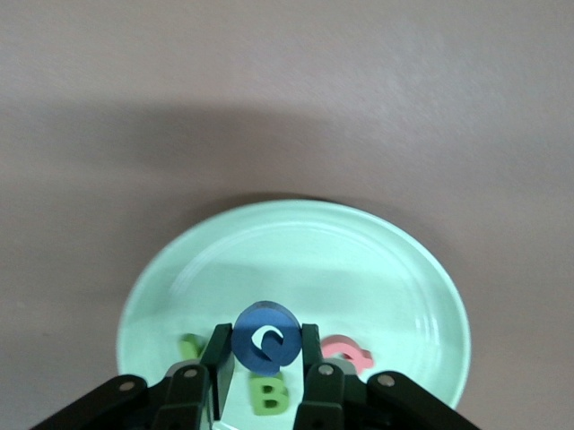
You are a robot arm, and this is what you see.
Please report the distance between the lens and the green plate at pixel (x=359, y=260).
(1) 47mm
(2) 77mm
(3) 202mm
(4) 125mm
(3)
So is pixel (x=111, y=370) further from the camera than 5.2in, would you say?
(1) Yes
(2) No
(1)
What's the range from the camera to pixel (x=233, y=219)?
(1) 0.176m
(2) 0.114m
(1)
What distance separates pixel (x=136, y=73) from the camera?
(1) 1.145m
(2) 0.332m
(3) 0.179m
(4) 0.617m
(3)
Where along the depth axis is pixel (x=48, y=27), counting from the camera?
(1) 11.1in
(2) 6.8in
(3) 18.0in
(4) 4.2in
(2)
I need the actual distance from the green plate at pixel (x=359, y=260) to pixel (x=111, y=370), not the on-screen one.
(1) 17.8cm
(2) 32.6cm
(1)
